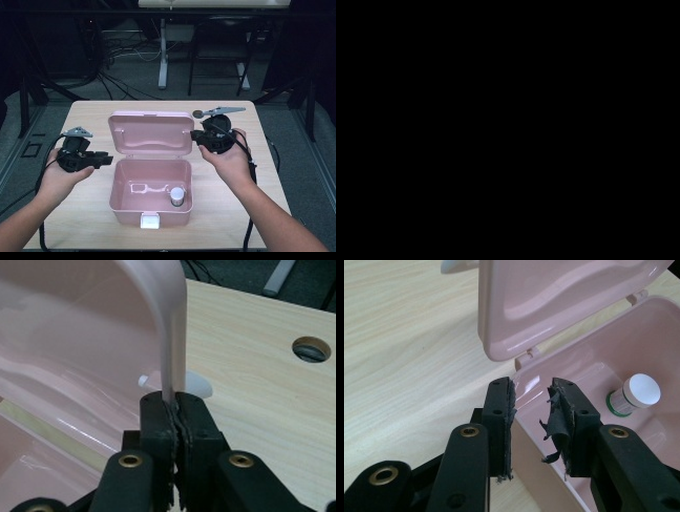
Q: Estimate the camera's range to the pink lid seen at 65,325.
A: approximately 7.1 inches
Q: Depth reading at the spot at pixel 330,263?
A: approximately 61.3 inches
Q: Which one's further back, the spot at pixel 247,421 or the spot at pixel 228,275?
A: the spot at pixel 228,275
